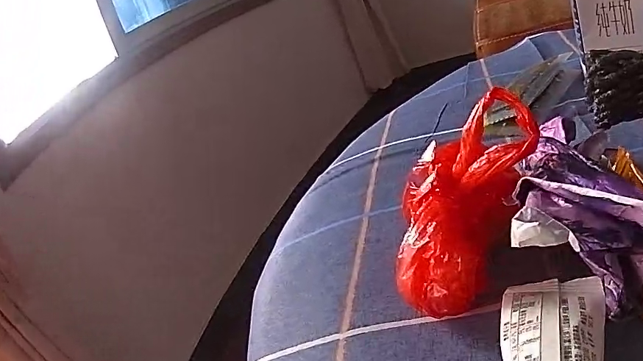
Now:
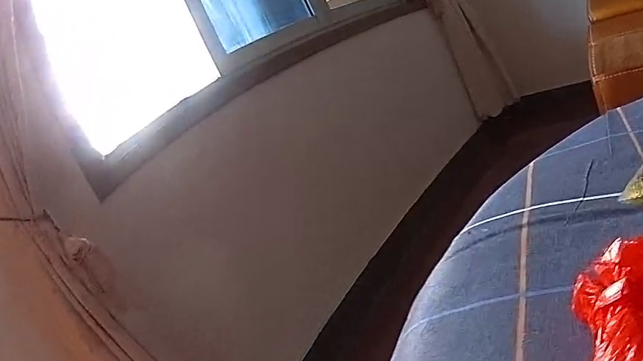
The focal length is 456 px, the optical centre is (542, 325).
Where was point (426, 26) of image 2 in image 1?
[320, 0]
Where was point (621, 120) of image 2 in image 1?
[480, 68]
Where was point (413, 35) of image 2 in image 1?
[307, 9]
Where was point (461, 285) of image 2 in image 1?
[315, 215]
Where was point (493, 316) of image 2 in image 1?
[338, 235]
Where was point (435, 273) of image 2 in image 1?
[296, 210]
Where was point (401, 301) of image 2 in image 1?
hidden
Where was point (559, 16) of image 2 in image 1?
out of view
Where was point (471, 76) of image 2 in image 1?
[362, 49]
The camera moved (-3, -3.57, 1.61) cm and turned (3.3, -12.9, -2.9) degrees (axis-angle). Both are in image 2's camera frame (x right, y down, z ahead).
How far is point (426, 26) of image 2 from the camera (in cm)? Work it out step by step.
In image 1: (320, 0)
Lens distortion: too large to triangulate
Depth by eye: about 183.5 cm
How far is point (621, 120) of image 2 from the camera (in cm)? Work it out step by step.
In image 1: (480, 68)
Lens distortion: too large to triangulate
Depth by eye: about 37.6 cm
